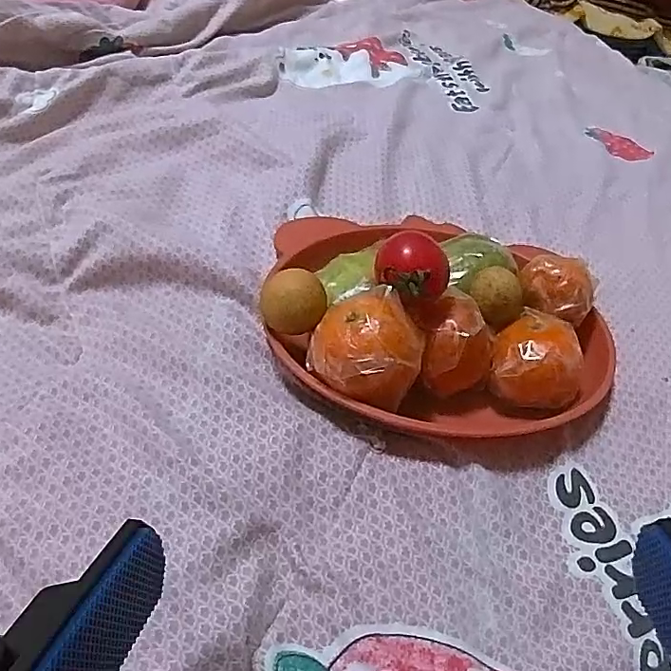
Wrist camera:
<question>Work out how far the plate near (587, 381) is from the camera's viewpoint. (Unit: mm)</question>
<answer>247 millimetres</answer>
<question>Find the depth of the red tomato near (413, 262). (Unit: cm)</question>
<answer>21.1 centimetres</answer>
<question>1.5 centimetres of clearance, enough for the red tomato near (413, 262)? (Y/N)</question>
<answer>N</answer>
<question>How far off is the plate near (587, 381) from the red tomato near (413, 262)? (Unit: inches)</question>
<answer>3.8 inches</answer>
